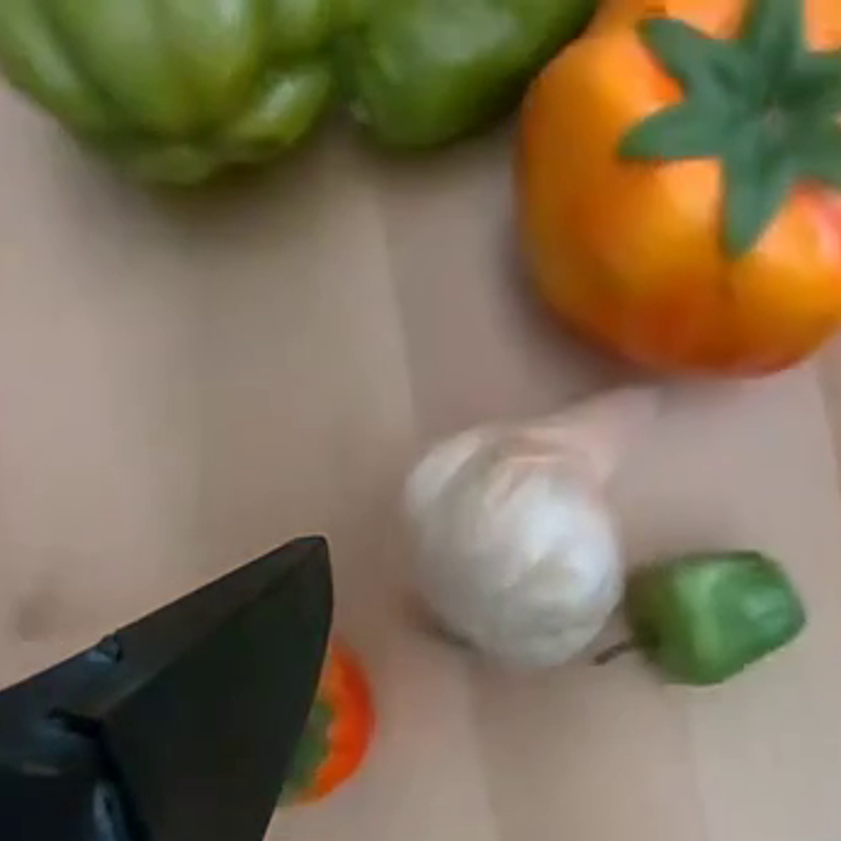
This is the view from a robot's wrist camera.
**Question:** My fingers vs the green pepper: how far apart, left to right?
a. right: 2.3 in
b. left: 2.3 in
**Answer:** b. left: 2.3 in

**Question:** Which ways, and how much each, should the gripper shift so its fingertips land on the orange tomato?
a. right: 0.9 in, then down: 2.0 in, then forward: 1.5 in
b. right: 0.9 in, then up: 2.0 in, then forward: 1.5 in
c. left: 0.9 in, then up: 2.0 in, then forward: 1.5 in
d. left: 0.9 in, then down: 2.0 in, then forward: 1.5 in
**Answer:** b. right: 0.9 in, then up: 2.0 in, then forward: 1.5 in

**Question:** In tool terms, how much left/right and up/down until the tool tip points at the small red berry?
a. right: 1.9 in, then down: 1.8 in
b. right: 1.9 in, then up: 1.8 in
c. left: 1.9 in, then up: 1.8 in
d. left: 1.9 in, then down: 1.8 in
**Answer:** d. left: 1.9 in, then down: 1.8 in

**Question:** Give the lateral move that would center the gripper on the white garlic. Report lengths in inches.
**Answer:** Left: 0.5 in

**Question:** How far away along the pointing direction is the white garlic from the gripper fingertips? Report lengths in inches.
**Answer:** 1.0 in

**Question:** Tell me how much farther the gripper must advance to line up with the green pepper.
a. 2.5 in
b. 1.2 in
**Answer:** a. 2.5 in

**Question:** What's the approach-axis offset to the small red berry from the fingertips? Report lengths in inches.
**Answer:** 1.0 in

